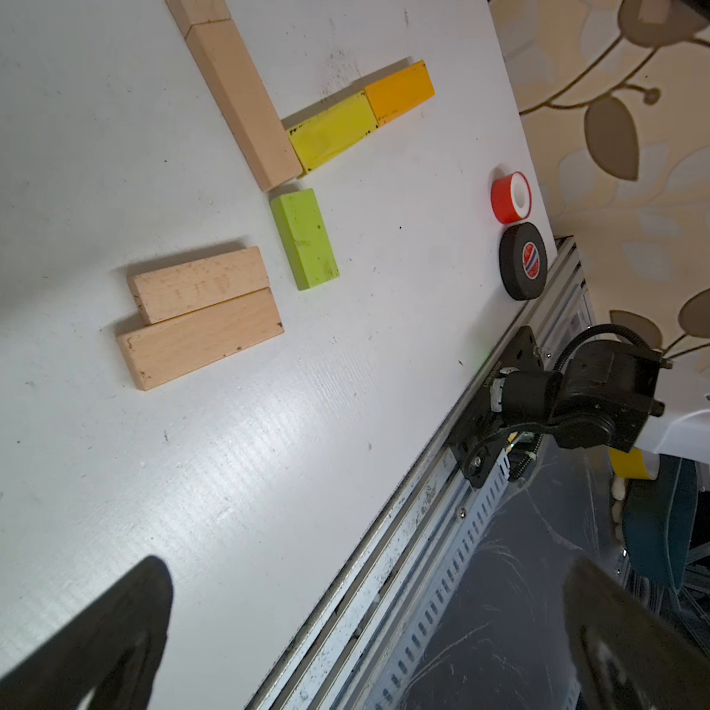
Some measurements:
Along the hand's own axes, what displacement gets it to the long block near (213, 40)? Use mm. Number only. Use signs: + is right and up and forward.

(-91, 137, 224)

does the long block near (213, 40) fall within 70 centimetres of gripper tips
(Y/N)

Y.

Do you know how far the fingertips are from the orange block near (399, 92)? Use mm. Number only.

355

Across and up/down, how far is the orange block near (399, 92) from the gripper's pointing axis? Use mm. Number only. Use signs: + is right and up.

(27, 122)

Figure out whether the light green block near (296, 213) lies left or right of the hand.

left

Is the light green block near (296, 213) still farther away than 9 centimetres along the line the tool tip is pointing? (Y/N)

Y.

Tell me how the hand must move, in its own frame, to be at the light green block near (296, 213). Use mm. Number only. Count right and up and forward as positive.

(-48, 47, 217)

